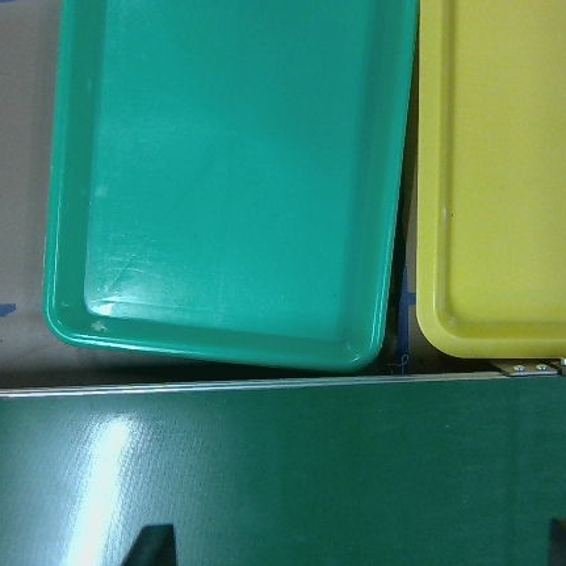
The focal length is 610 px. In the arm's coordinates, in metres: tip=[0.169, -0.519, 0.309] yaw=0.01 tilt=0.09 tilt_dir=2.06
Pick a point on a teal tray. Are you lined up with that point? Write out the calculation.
Teal tray: pixel (229, 130)
Where the gripper would land: (348, 392)
Offset right in the picture ≈ -0.084 m
Offset up in the picture ≈ 0.189 m
Picture right, in the arm's axes = (cos(yaw), sin(yaw)) = (cos(0.01), sin(0.01)) = (1.000, 0.010)
Picture up, in the arm's axes = (-sin(yaw), cos(yaw)) = (-0.010, 1.000)
Move = offset right × picture right + offset up × picture up = -0.084 × (1.000, 0.010) + 0.189 × (-0.010, 1.000) = (-0.086, 0.188) m
Goal = tip + move = (0.169, -0.519) + (-0.086, 0.188) = (0.083, -0.331) m
Length of the move = √((-0.086)² + 0.188²) = 0.207 m
Lined up (within 0.02 m)? 0.207 ≥ 0.02, so no
